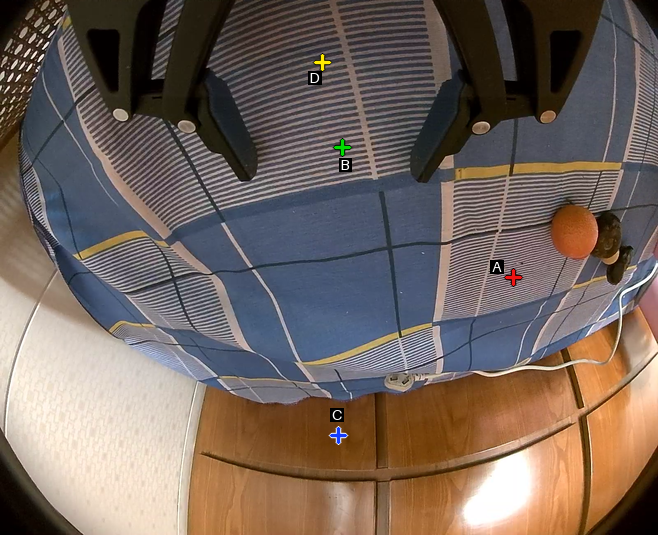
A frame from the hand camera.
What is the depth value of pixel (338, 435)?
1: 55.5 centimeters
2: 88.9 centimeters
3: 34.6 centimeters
3
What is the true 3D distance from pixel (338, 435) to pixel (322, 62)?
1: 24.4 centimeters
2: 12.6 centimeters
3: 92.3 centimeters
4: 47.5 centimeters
4
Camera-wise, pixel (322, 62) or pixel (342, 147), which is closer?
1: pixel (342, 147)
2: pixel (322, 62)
2
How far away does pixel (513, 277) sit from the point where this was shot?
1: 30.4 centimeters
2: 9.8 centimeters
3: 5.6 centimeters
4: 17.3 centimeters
4
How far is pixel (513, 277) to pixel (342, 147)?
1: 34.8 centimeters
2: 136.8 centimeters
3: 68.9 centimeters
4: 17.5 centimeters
4
